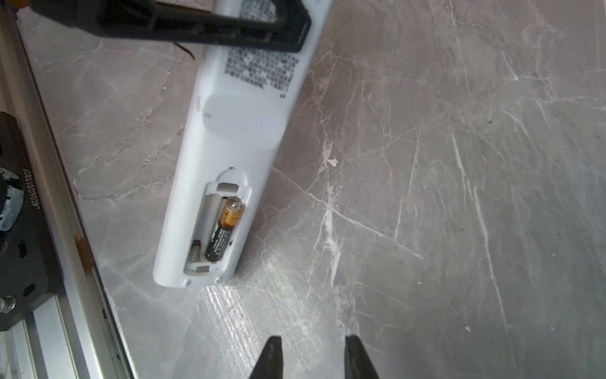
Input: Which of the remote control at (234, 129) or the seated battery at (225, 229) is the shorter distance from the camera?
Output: That's the remote control.
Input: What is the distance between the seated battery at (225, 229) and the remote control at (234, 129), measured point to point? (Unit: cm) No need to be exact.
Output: Roughly 6 centimeters.
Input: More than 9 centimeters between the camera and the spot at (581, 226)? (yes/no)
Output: yes
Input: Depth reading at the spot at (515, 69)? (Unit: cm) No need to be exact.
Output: Maybe 20 centimeters.
